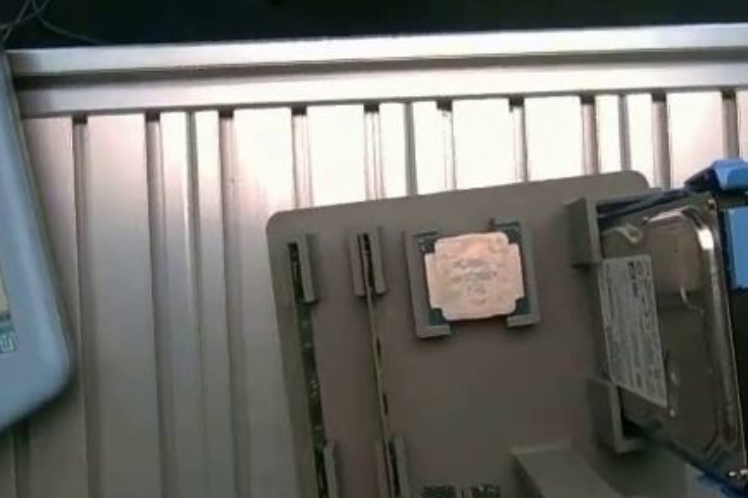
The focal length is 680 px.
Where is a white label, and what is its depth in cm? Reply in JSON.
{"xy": [631, 342], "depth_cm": 30.3}
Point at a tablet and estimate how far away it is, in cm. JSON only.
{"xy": [23, 374], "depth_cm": 33.0}
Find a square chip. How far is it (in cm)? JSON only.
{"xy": [473, 276], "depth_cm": 35.0}
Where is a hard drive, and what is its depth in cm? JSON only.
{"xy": [686, 331], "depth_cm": 24.4}
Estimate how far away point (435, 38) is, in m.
0.372
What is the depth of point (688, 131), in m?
0.376
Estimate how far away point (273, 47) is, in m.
0.370
